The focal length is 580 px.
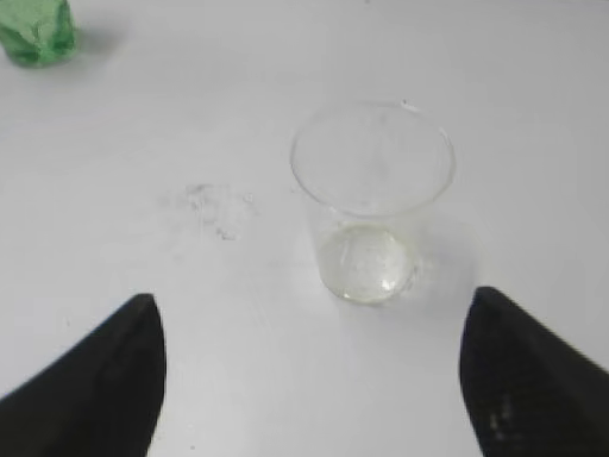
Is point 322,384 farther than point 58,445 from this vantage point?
Yes

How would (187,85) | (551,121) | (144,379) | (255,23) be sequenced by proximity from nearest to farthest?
(144,379)
(551,121)
(187,85)
(255,23)

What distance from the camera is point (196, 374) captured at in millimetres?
292

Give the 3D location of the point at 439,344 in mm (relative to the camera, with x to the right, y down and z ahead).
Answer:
(69, 59, 296)

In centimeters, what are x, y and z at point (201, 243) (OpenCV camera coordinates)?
(-6.0, 0.9, 34.1)

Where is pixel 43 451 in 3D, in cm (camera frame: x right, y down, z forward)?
(-3.0, 2.5, 6.8)

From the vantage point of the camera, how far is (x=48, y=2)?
0.430m

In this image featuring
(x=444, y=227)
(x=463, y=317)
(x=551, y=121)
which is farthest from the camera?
(x=551, y=121)

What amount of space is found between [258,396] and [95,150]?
0.207 m

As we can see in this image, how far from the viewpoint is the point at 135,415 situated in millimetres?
102

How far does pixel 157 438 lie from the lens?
0.275m

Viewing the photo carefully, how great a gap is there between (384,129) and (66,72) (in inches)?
11.06

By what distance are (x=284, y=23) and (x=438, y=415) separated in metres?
0.332

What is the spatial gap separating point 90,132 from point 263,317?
19.1cm

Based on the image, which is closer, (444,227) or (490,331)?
(490,331)

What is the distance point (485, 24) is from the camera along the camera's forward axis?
0.460 meters

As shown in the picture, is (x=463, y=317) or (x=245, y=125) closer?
(x=463, y=317)

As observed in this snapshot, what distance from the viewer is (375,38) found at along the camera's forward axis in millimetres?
456

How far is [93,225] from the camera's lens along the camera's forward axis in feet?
1.157

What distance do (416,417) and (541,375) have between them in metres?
0.198

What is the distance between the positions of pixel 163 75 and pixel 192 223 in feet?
0.481

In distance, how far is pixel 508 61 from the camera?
0.431 metres

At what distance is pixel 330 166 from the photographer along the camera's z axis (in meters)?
0.293
